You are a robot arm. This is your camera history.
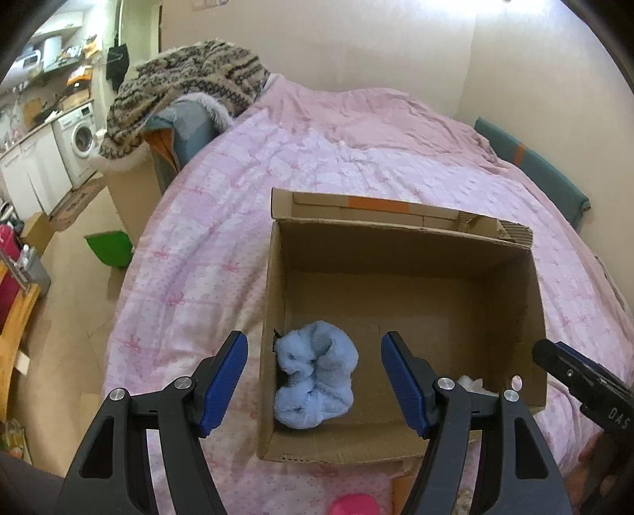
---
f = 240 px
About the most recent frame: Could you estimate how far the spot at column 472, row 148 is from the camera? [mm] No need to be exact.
Approx. 961 millimetres.

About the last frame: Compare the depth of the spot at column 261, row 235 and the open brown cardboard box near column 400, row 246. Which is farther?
The spot at column 261, row 235.

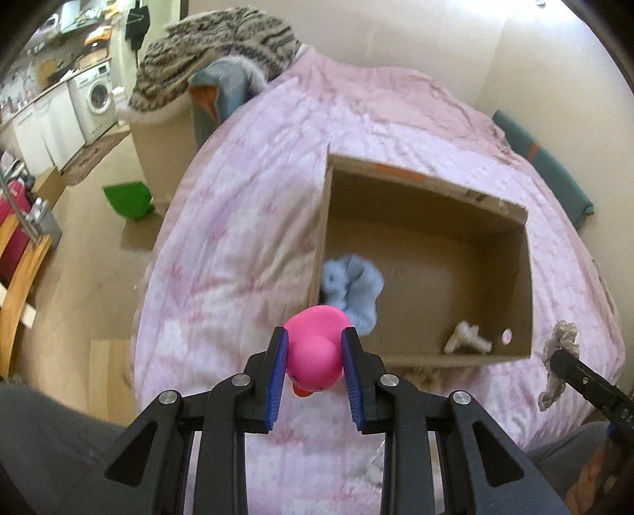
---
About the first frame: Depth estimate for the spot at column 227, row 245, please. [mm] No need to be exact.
Approx. 350 millimetres.

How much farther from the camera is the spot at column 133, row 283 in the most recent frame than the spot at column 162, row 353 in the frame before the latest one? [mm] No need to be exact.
534 millimetres.

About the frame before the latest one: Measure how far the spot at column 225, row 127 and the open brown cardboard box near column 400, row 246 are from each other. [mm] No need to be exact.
Approx. 561 millimetres.

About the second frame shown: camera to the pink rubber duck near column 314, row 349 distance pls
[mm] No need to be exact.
Approx. 112 millimetres.

